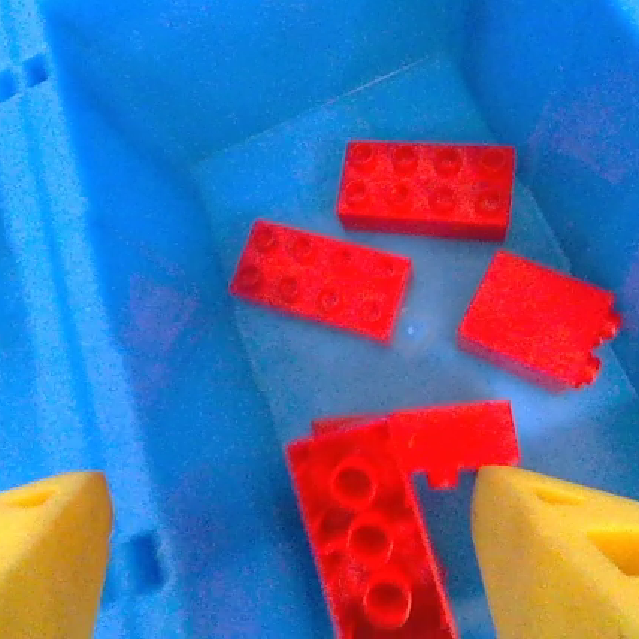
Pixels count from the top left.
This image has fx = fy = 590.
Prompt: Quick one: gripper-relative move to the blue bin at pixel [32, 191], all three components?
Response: left by 0.068 meters, up by 0.026 meters and forward by 0.081 meters

